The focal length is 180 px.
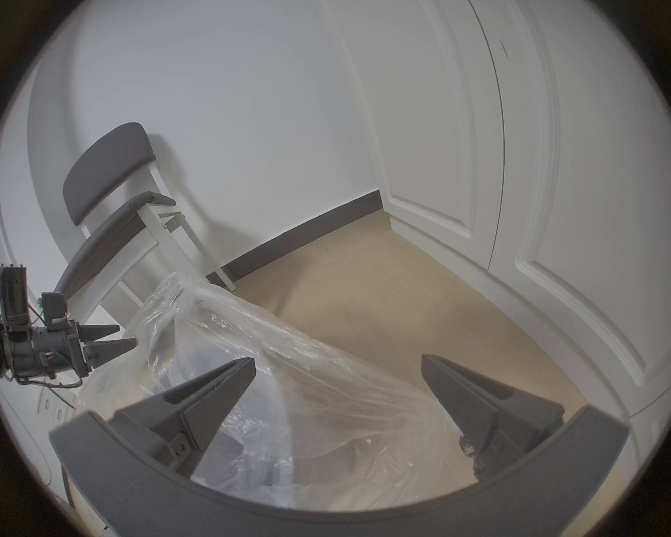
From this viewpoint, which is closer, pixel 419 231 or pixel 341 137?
pixel 419 231

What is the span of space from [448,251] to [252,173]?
68.4 centimetres

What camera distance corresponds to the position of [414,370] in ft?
0.958

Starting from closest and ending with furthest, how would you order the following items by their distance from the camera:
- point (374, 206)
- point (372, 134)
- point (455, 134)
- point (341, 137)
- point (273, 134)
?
point (455, 134), point (372, 134), point (273, 134), point (341, 137), point (374, 206)

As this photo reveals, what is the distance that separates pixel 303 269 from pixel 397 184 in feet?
1.387

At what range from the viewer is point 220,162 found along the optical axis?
0.520 metres

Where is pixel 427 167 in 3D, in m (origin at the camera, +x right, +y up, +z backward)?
(0.185, 0.206, -0.314)

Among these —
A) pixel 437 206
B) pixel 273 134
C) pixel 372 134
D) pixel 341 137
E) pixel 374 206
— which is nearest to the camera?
pixel 437 206

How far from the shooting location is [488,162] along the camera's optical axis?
0.617 ft

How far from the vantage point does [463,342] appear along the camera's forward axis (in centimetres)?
29.1

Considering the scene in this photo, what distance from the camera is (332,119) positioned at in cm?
56.2

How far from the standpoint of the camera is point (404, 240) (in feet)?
1.938

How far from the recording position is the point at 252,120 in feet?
1.587

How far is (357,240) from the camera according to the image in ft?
2.249

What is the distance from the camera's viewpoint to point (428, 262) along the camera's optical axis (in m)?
0.480

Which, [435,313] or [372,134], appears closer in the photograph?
[435,313]

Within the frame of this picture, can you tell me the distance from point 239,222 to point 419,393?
0.772 metres

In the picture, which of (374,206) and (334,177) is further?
(374,206)

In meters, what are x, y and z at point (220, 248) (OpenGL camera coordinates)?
(-0.486, 0.090, -0.677)

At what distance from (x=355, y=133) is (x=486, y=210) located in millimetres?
607

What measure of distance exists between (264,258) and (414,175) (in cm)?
65.6

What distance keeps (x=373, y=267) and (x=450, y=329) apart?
28.1 centimetres

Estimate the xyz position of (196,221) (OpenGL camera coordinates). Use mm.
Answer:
(-548, 189, -590)
